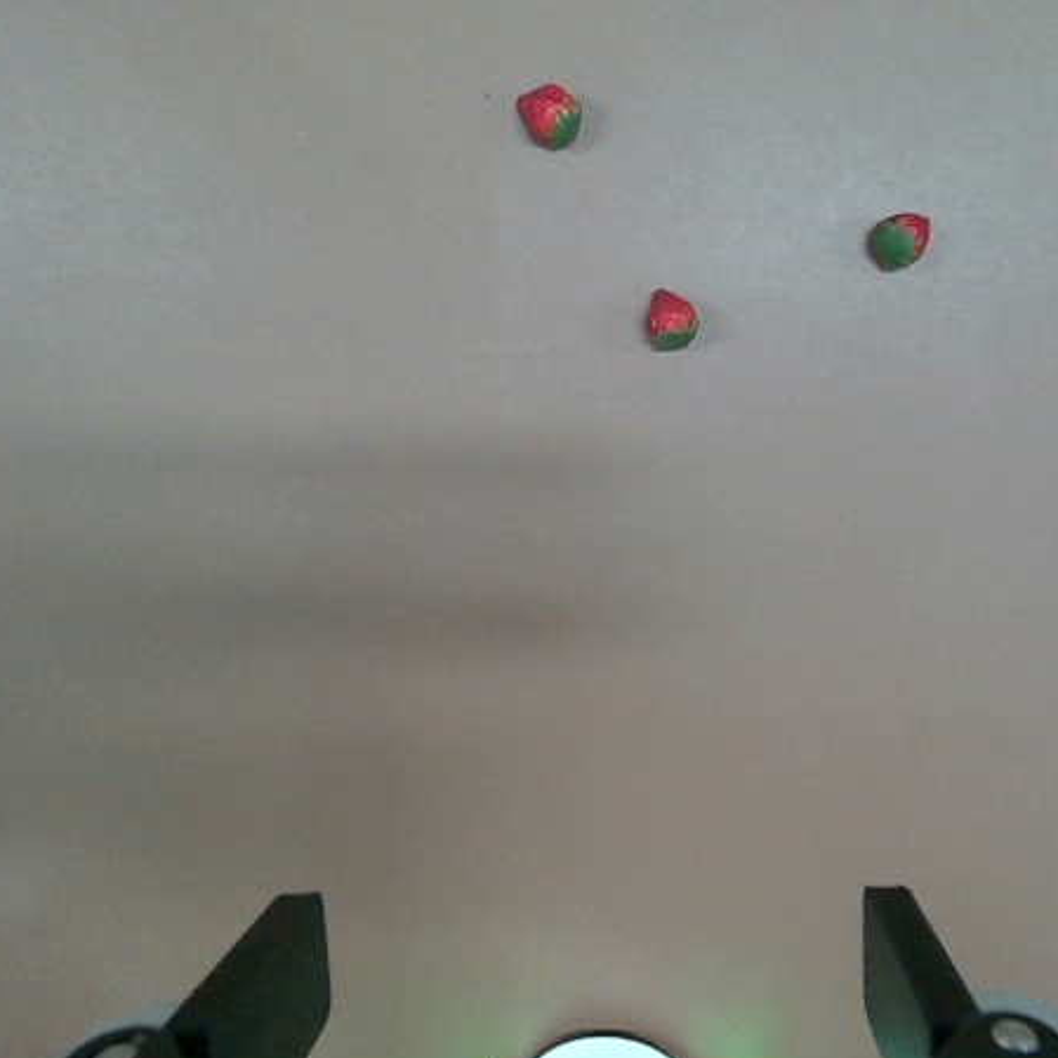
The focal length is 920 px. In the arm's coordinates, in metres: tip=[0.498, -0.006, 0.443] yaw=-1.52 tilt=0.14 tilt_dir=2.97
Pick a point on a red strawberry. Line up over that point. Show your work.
Red strawberry: at (675, 316)
Going straight down, the gripper lands at: (654, 485)
Error right in the image ≈ 0.014 m
Error up in the image ≈ 0.106 m
Image right, in the arm's axes = (cos(yaw), sin(yaw)) = (cos(-1.52), sin(-1.52)) = (0.051, -0.999)
Image up, in the arm's axes = (-sin(yaw), cos(yaw)) = (0.999, 0.051)
Move = error right × image right + error up × image up = 0.014 × (0.051, -0.999) + 0.106 × (0.999, 0.051) = (0.107, -0.009) m
Target = tip + move = (0.498, -0.006) + (0.107, -0.009) = (0.605, -0.015) m
Length of the move = √(0.107² + (-0.009)²) = 0.107 m
Lined up already (within 0.02 m)? 0.107 ≥ 0.02, so no
